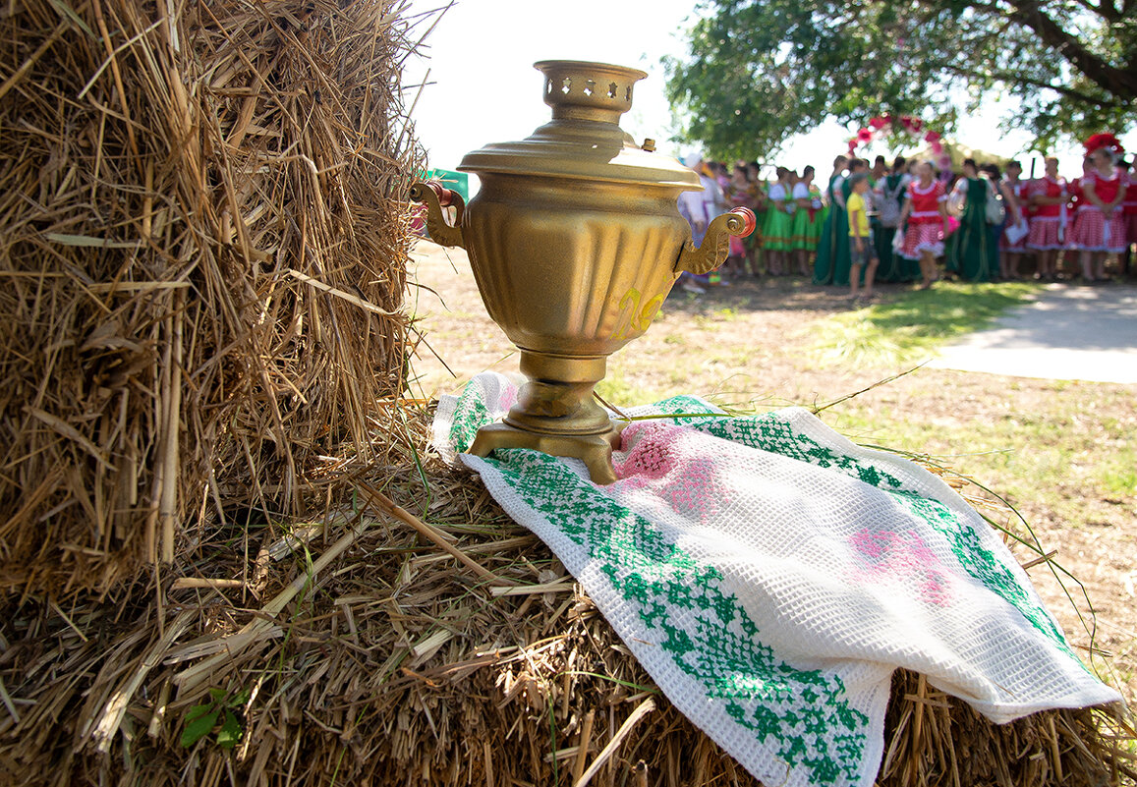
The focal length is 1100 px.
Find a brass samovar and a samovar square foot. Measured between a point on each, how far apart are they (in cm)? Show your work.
Brass samovar: at (574, 254), depth ≈ 108.9 cm
Samovar square foot: at (555, 447), depth ≈ 117.2 cm
Difference across the image ≈ 19.5 cm
Depth difference = 117.2 − 108.9 = 8.3 cm
Straight-line distance = √(difference across the image² + depth difference²) = √(19.5² + 8.3²) = 21.2 cm
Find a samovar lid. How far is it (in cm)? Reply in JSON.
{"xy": [584, 134], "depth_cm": 111.7}
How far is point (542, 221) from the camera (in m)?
1.080
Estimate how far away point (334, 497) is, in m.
1.064
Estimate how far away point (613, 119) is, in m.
1.159
